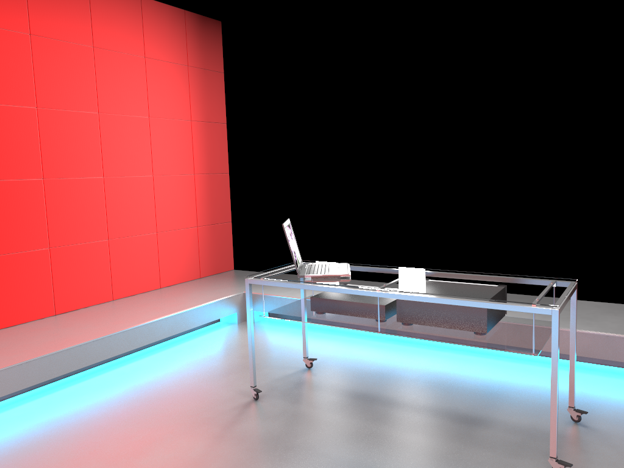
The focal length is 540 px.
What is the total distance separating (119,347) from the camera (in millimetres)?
3499

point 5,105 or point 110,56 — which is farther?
point 110,56

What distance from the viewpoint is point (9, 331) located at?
3.60 meters

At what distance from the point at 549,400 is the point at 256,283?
1.65 metres

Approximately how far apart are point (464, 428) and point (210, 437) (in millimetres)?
1202

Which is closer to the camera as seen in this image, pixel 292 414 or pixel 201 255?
pixel 292 414

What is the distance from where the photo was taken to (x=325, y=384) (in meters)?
3.15

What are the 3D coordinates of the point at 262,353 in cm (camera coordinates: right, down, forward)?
(-34, 83, 373)

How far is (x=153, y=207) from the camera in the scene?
4.71 m

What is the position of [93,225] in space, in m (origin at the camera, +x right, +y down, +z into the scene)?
(-1.71, -0.06, 4.22)

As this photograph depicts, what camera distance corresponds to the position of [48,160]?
3.89m

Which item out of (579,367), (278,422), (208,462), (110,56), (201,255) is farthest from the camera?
(201,255)

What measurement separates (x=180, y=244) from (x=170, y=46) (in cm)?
178

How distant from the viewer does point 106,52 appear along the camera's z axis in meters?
4.27

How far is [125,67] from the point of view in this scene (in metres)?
4.43

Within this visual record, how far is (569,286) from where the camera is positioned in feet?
7.84

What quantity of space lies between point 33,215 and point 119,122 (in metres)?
1.05

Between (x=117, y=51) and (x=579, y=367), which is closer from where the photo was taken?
(x=579, y=367)

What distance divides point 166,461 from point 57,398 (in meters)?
1.10

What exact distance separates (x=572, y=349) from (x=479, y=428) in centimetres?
57

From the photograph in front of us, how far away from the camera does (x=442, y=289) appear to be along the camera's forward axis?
94.8 inches

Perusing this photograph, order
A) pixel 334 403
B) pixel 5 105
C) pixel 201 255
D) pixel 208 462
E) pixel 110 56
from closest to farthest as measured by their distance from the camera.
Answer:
pixel 208 462, pixel 334 403, pixel 5 105, pixel 110 56, pixel 201 255

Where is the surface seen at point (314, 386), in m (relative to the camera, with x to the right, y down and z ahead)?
(0.02, 0.88, 3.12)
